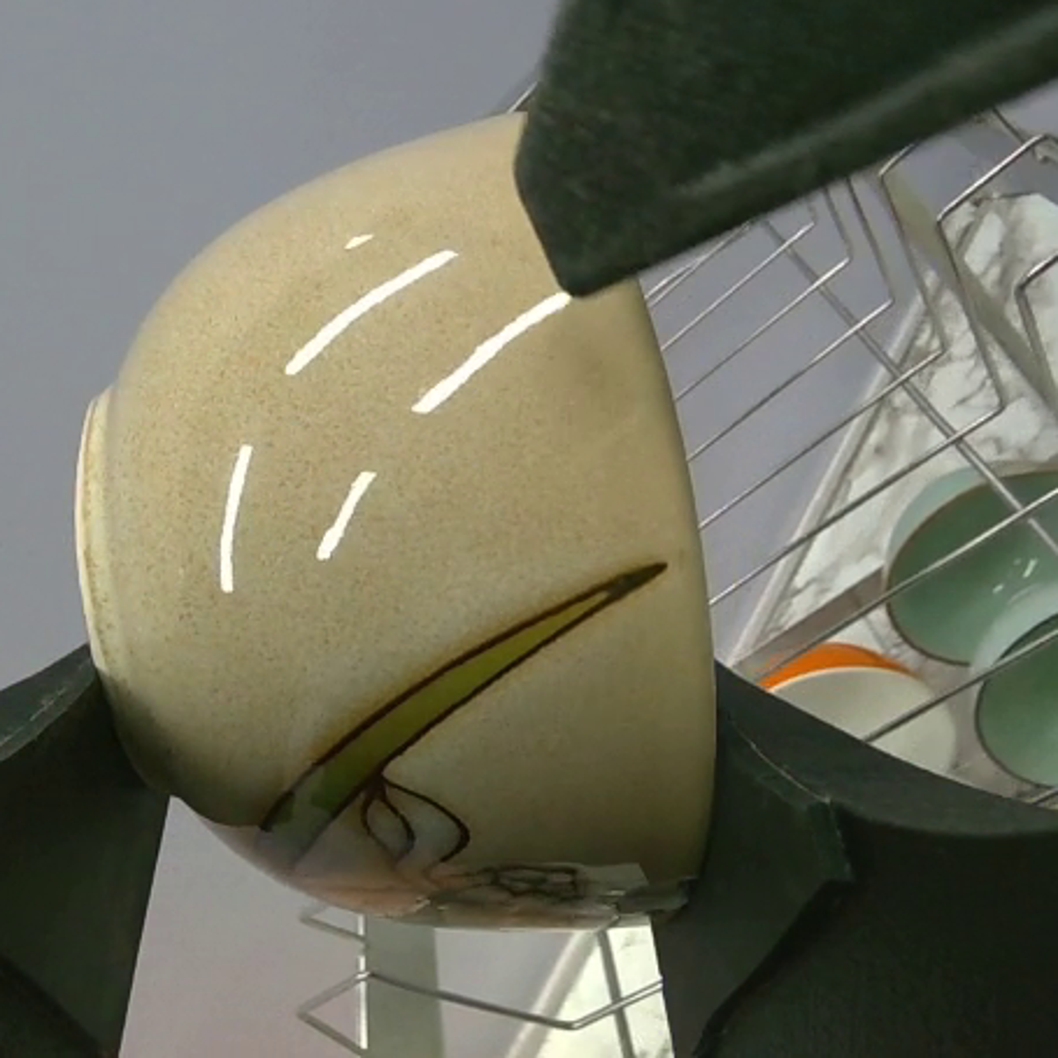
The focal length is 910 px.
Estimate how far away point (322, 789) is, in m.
0.091
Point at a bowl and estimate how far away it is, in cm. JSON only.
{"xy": [391, 559], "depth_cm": 8.6}
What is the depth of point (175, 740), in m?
0.097
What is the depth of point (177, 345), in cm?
10.0
